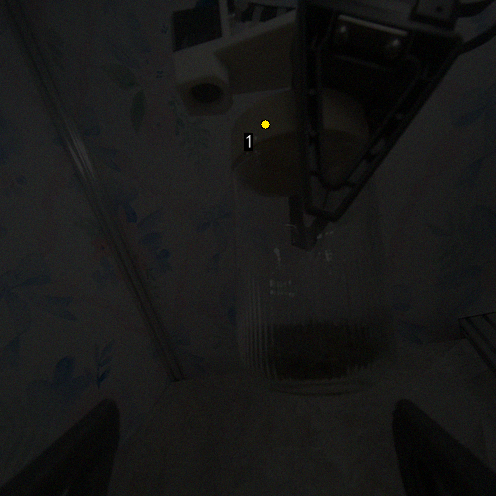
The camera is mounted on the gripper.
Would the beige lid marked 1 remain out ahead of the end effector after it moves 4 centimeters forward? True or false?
true
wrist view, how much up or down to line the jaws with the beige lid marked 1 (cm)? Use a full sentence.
From the hand camera's perspective, the beige lid marked 1 is offset from the gripper centerline by 7.9 centimeters up.
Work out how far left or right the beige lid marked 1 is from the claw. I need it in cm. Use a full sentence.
The lateral shift required before the jaws line up with the beige lid marked 1 is 0.2 centimeters to the right.
